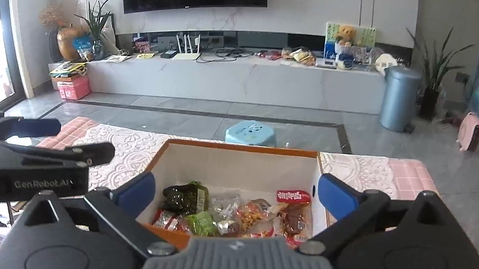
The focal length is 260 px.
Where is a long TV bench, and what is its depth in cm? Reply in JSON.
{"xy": [235, 78], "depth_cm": 176.5}
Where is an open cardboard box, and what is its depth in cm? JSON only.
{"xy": [241, 162], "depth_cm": 46.6}
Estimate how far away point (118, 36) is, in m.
2.066
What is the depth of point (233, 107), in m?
1.771
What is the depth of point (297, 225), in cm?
39.0
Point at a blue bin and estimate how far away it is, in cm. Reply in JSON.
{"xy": [399, 98], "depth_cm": 136.6}
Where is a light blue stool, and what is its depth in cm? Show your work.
Position in the image: (251, 132)
Endpoints: (225, 131), (275, 134)
Size in the image = √((275 - 225)² + (134 - 131)²) = 50 px
Physical size ≈ 23.5 cm
Depth = focal length × physical size / size in the image = 260 × 23.5 / 50 = 122.2 cm
